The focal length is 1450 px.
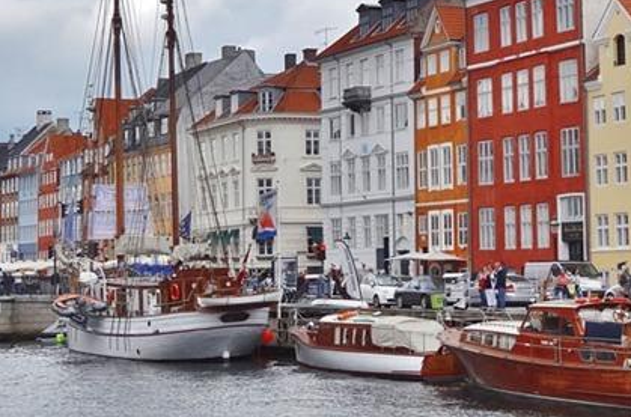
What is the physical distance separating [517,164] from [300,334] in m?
24.2

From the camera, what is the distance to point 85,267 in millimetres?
73661

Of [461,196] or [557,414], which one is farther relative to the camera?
[461,196]

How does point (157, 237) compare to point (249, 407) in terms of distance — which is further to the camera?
point (157, 237)

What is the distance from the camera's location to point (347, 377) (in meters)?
49.1

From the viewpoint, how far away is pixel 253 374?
52819 mm

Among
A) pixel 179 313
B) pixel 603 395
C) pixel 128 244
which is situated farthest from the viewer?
pixel 128 244

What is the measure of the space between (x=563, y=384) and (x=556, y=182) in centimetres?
3407

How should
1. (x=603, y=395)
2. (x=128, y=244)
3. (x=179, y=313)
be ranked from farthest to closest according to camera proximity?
(x=128, y=244)
(x=179, y=313)
(x=603, y=395)

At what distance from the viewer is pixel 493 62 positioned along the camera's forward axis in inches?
2980

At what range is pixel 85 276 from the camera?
2768 inches

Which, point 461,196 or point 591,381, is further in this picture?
point 461,196

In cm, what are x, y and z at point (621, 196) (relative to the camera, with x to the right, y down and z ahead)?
(1411, -55, 6640)

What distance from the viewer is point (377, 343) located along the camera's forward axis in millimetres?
48751

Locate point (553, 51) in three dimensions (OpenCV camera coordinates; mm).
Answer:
(11745, -7734, 71020)

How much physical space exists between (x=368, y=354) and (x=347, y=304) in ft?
30.5

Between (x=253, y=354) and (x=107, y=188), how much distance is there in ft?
50.5

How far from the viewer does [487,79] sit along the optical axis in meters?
76.6

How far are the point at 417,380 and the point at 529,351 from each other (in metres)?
8.04

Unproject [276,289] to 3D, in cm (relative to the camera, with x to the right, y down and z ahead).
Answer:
(-165, 346, 6220)

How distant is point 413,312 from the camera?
54.4 meters

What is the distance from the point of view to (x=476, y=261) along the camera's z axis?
77.2 metres

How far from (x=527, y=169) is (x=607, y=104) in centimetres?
688
